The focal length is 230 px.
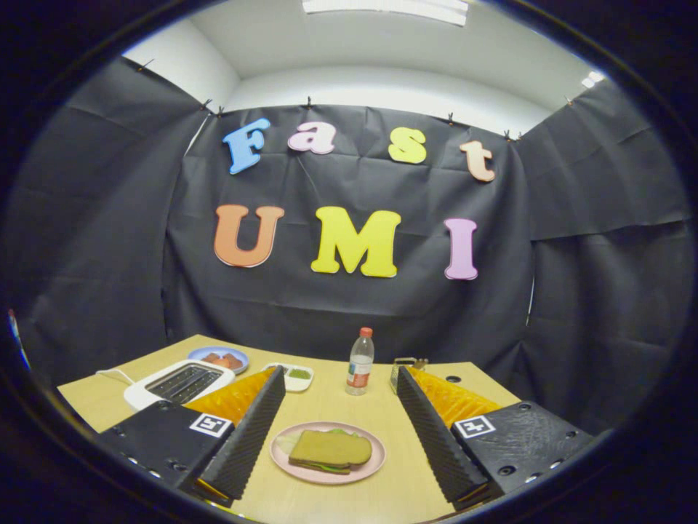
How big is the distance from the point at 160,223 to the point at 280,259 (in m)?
0.596

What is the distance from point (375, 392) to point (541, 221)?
1114mm

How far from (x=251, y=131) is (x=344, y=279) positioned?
1.015 meters

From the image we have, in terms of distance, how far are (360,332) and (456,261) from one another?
0.612 meters

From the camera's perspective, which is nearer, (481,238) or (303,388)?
(303,388)

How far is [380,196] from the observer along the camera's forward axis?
976mm

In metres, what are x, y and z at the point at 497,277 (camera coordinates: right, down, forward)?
(0.688, 0.079, 0.927)

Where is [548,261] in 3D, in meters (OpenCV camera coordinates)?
(0.920, -0.010, 0.784)

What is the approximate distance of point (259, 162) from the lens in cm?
96.6

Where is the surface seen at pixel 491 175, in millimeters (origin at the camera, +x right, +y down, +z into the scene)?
(737, -526, 975)

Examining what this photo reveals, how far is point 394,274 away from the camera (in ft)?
3.135

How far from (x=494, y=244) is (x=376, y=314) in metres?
0.661

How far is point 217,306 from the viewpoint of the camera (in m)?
0.864

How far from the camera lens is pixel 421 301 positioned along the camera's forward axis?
938 millimetres

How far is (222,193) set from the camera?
0.939m

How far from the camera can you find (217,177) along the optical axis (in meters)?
0.939

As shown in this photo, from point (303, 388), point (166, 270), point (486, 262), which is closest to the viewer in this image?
point (303, 388)

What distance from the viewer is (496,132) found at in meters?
0.991

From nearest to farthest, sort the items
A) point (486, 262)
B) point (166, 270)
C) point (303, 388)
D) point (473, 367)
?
point (303, 388) → point (473, 367) → point (166, 270) → point (486, 262)

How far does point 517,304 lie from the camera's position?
0.886 m

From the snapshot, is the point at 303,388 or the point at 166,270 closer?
the point at 303,388

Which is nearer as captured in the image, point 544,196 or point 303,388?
point 303,388

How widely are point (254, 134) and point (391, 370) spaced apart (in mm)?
1385
